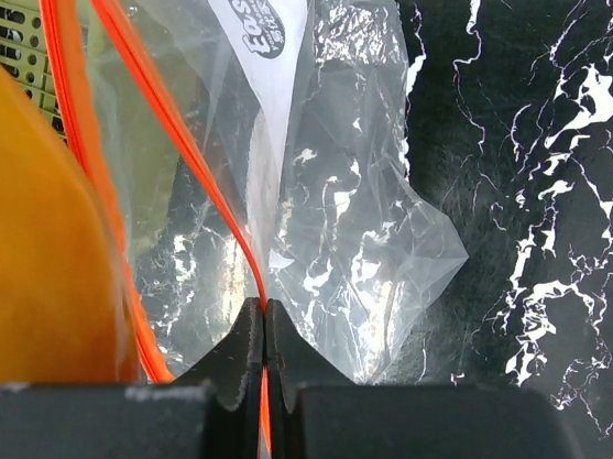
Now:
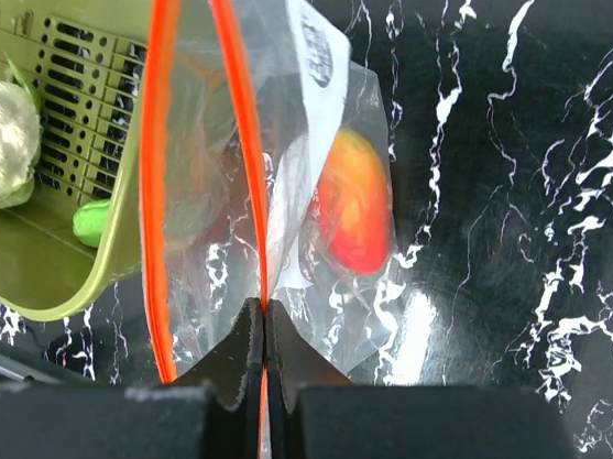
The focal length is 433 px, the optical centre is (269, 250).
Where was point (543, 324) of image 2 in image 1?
[518, 291]
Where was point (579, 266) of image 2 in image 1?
[550, 231]
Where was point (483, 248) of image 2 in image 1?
[456, 219]
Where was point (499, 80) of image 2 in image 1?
[463, 44]
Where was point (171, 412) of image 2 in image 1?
on the gripper
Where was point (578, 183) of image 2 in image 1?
[546, 147]
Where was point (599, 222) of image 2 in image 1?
[568, 186]
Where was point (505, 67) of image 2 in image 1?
[469, 30]
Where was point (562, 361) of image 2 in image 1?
[538, 325]
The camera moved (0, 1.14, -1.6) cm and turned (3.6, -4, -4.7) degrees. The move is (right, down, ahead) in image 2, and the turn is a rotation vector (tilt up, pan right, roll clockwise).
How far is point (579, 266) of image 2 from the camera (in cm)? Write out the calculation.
In image 1: (550, 231)
Lens distortion: small
Without the rotation = (550, 231) rotated by (-3.6, 4, 4.7) degrees = (595, 283)
Disparity in y = 283 - 266 = 17 px
Pixels from centre = 283 - 250 = 33 px
Depth = (focal length · move down - pixels from centre · move ahead) / disparity = (433 · 1.14 - 33 · (-1.6)) / 17 = (493.62 - (-52.8)) / 17 = 546.42 / 17 = 32.1 cm
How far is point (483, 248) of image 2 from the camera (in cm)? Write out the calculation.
In image 1: (456, 219)
Lens distortion: small
Without the rotation = (456, 219) rotated by (-3.6, 4, 4.7) degrees = (494, 263)
Disparity in y = 263 - 248 = 15 px
Pixels from centre = 263 - 250 = 13 px
Depth = (focal length · move down - pixels from centre · move ahead) / disparity = (433 · 1.14 - 13 · (-1.6)) / 15 = (493.62 - (-20.8)) / 15 = 514.42 / 15 = 34.3 cm
